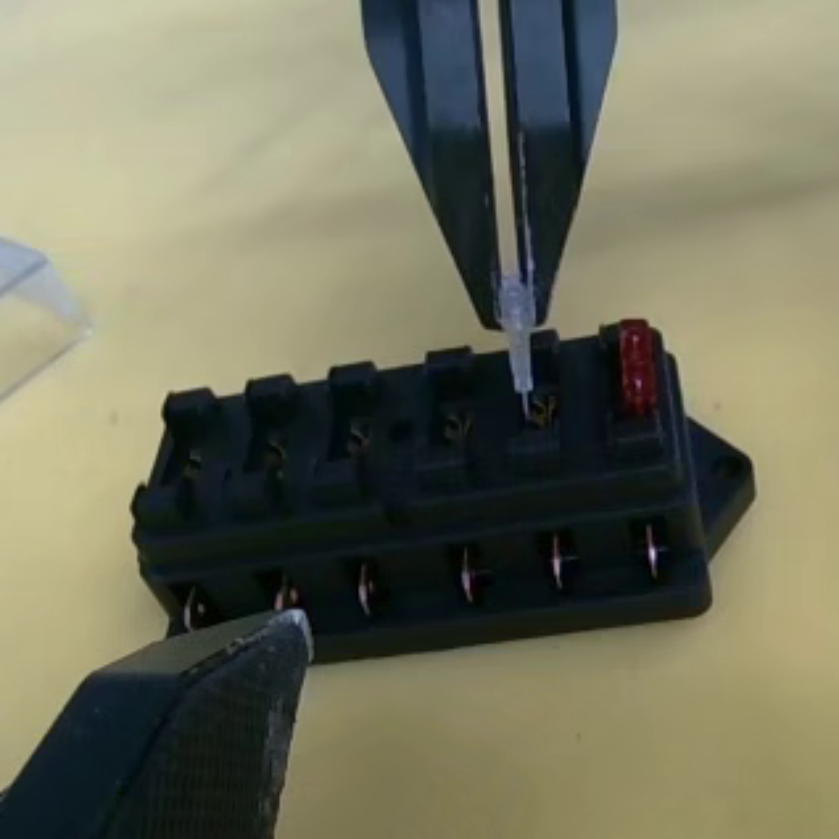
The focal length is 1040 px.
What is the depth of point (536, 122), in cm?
14.6
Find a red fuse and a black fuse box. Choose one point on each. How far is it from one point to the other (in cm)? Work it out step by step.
Red fuse: at (639, 365), depth ≈ 15.6 cm
Black fuse box: at (397, 505), depth ≈ 15.7 cm
Difference across the image ≈ 4.2 cm
Depth difference = 15.7 - 15.6 = 0.1 cm
Total distance = √(difference across the image² + depth difference²) = √(4.2² + 0.1²) = 4.2 cm
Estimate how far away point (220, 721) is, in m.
0.079
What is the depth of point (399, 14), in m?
0.143
